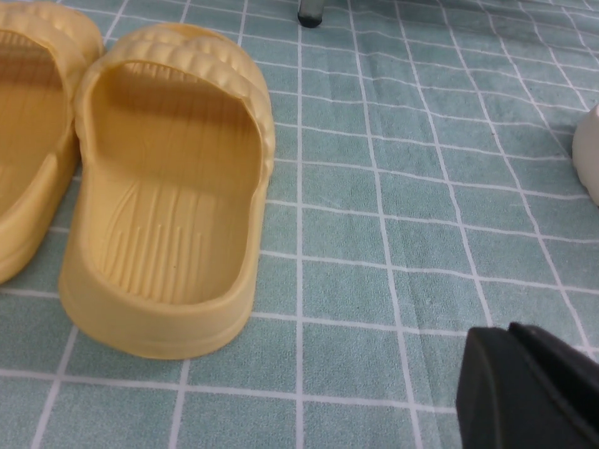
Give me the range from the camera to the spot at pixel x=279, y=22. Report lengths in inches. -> About 19.2 inches.
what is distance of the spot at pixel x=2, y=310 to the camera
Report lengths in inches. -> 9.4 inches from the camera.
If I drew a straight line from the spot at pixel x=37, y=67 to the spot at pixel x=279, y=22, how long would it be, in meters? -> About 0.219 meters.
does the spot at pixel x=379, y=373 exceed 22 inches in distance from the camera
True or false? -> False
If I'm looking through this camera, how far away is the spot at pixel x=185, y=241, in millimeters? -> Roughly 268 millimeters.
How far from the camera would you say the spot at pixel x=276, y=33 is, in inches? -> About 18.6 inches from the camera.
